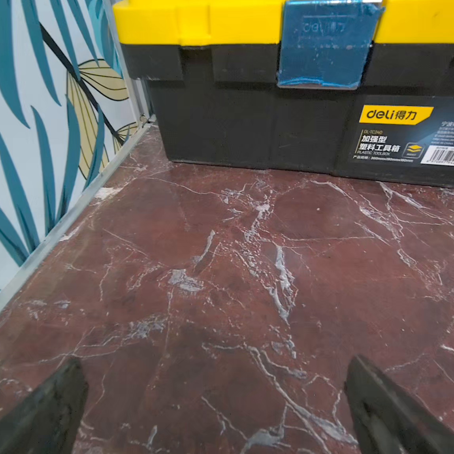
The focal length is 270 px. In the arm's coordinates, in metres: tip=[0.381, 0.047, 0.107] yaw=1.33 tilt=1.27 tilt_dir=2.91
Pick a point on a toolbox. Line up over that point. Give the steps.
Toolbox: pixel (246, 124)
Going straight down, the gripper lands at: (217, 424)
Error right in the picture ≈ 0.035 m
Error up in the picture ≈ 0.223 m
Picture right, in the arm's axes = (cos(yaw), sin(yaw)) = (cos(1.33), sin(1.33)) = (0.238, 0.971)
Picture up, in the arm's axes = (-sin(yaw), cos(yaw)) = (-0.971, 0.238)
Move = error right × picture right + error up × picture up = 0.035 × (0.238, 0.971) + 0.223 × (-0.971, 0.238) = (-0.208, 0.087) m
Target = tip + move = (0.381, 0.047) + (-0.208, 0.087) = (0.173, 0.134) m
Distance to move = √((-0.208)² + 0.087²) = 0.225 m
Lined up before moving (within 0.02 m)? 0.225 ≥ 0.02, so no
